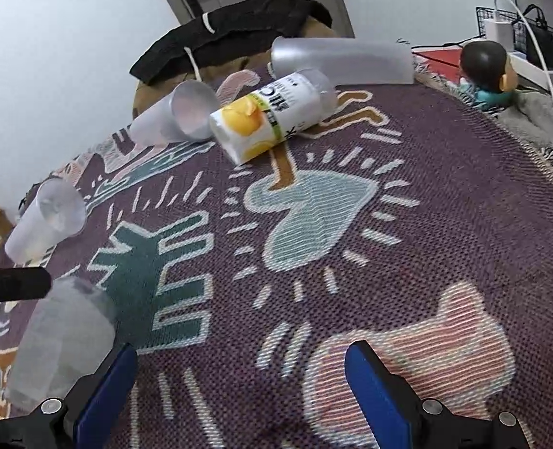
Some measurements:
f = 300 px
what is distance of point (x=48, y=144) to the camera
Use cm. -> It's 154.9 cm away.
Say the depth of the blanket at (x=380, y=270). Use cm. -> The blanket at (x=380, y=270) sits about 16.9 cm away.
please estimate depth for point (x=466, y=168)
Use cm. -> It's roughly 20.5 cm from the lens.
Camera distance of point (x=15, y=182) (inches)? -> I'd say 64.5 in.
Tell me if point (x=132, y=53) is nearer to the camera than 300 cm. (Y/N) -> Y
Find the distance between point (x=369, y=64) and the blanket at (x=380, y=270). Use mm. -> roughly 300 mm
